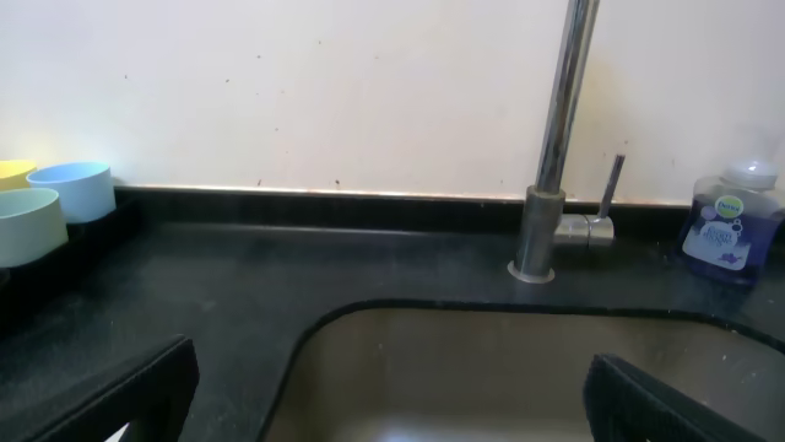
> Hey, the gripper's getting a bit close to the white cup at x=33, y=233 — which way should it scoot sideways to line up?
left
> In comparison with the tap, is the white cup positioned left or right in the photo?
left
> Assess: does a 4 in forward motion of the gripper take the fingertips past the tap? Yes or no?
no
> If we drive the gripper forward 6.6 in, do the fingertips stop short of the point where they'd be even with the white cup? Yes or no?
yes
